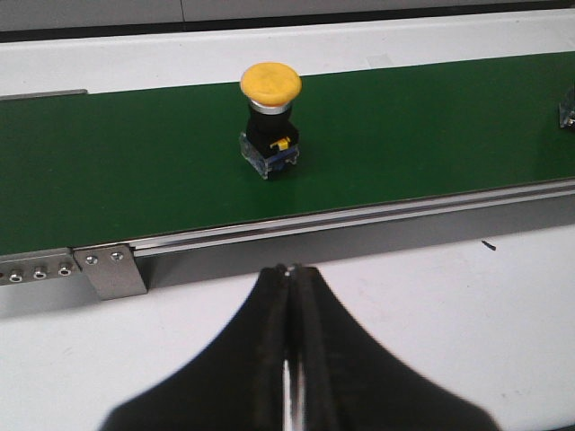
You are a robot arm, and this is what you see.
Is the spot at pixel (390, 133) more remote from the camera than the spot at pixel (517, 404)? (yes/no)
yes
Which is the closer of the two, the spot at pixel (318, 406) or the spot at pixel (453, 343)?
spot at pixel (318, 406)
Can you tell how far the spot at pixel (455, 248) is from the camera in centimetres? Number only.
37.3
What's the camera depth reading for the spot at pixel (289, 260) in centimetres? Number only.
35.9
